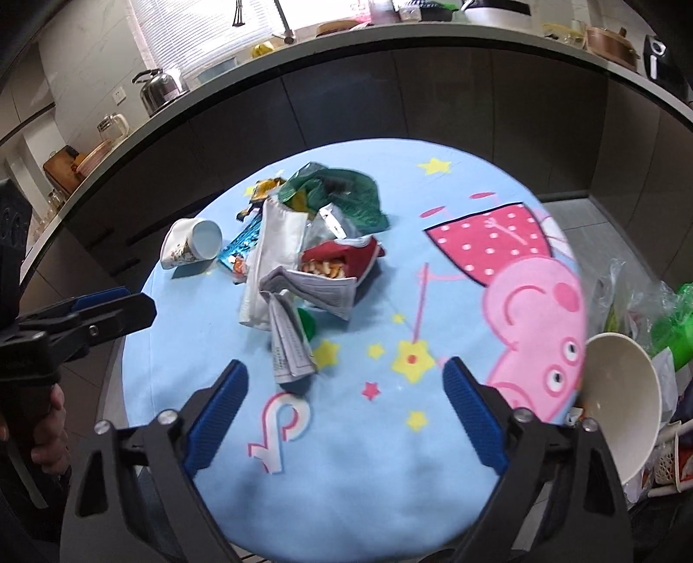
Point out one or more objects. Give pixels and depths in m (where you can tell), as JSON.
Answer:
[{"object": "folded leaflet", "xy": [290, 342], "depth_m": 0.171}, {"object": "white paper bowl", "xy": [623, 398]}, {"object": "red snack bag", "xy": [342, 259], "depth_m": 0.205}]

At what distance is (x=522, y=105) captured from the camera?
0.641 meters

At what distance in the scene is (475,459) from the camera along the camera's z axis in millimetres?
125

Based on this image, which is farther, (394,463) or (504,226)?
(504,226)

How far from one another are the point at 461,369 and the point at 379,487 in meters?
0.101

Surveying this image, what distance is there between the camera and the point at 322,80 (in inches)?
24.19

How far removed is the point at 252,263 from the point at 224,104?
0.764 metres

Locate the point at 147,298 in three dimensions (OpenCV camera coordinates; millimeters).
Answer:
(-106, 5, 112)

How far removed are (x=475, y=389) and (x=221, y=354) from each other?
216mm

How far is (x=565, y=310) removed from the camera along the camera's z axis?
0.161m

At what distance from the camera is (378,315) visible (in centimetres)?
20.9

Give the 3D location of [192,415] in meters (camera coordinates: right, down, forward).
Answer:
(-0.050, 0.041, 0.069)

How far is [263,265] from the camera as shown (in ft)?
0.696

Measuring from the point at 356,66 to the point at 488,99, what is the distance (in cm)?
46.3

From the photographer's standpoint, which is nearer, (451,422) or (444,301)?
(451,422)

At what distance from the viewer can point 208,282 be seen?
0.965ft

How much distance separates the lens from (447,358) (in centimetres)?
17.2

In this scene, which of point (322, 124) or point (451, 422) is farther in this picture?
point (322, 124)
